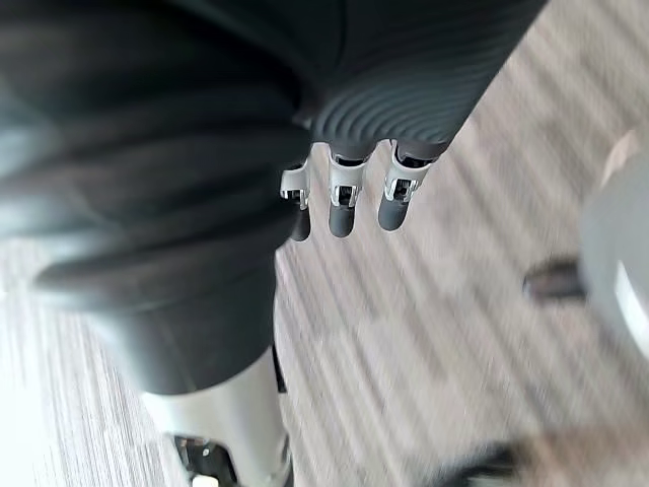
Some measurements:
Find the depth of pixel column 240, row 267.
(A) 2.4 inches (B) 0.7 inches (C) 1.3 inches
A
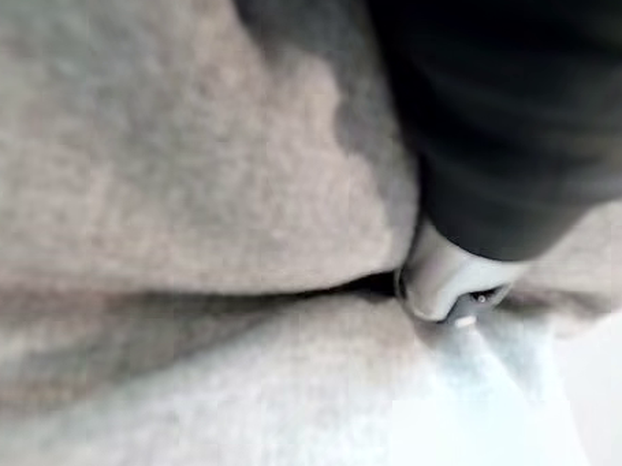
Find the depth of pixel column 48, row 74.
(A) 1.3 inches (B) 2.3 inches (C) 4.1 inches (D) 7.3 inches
B
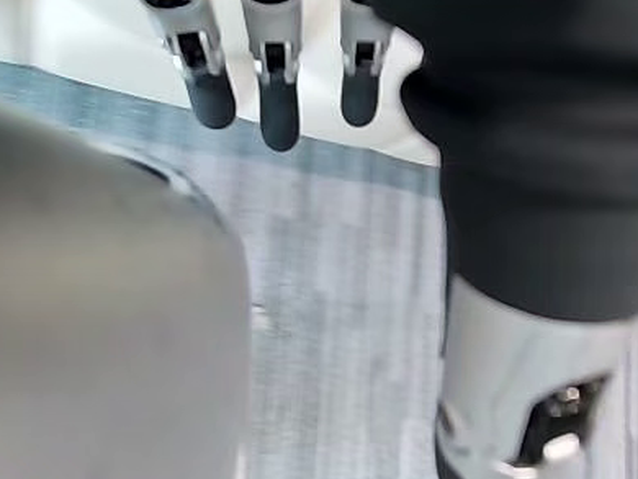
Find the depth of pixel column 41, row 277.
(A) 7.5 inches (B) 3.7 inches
B
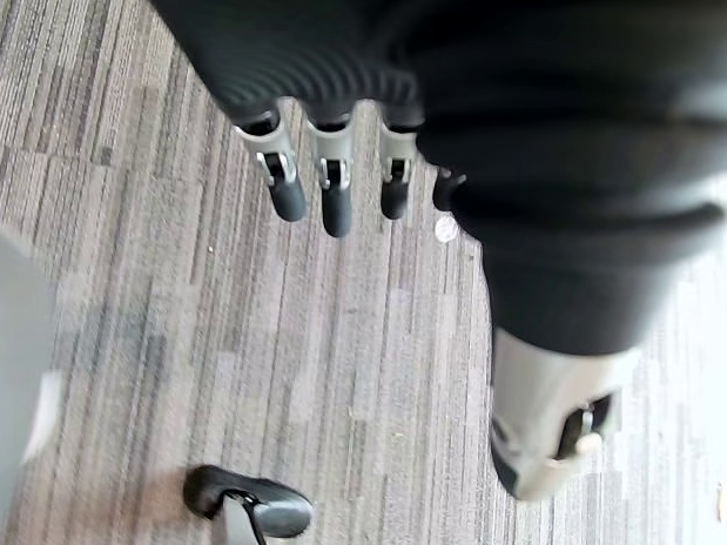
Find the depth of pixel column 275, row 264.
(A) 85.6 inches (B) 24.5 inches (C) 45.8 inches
B
